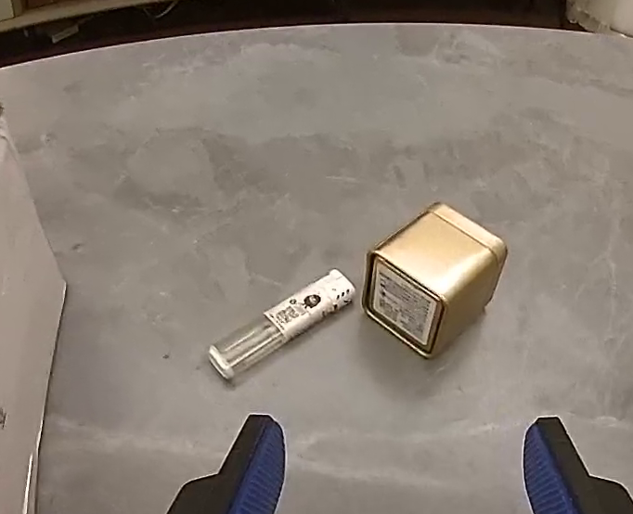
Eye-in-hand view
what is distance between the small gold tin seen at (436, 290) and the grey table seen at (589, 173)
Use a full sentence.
Taking depth into account, the small gold tin seen at (436, 290) and the grey table seen at (589, 173) are 21.8 cm apart.

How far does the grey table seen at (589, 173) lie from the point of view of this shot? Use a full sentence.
From where the picture was taken, the grey table seen at (589, 173) is about 38.3 cm away.

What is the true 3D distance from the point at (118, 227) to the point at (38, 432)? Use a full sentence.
The distance from the point at (118, 227) to the point at (38, 432) is 14.0 cm.

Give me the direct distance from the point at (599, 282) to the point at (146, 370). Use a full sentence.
Taking depth into account, the point at (599, 282) and the point at (146, 370) are 25.8 cm apart.

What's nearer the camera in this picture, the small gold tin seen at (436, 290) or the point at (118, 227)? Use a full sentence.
The nearer to the camera, of the small gold tin seen at (436, 290) and the point at (118, 227), is the small gold tin seen at (436, 290).

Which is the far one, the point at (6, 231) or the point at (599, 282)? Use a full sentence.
Out of the point at (6, 231) and the point at (599, 282), the one further from the camera is the point at (599, 282).

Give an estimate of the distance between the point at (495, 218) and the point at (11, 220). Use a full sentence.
As the crow flies, the point at (495, 218) to the point at (11, 220) is 27.3 cm.

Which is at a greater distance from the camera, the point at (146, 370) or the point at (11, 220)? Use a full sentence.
Checking the point at (146, 370) against the point at (11, 220), the farther from the camera turns out to be the point at (146, 370).

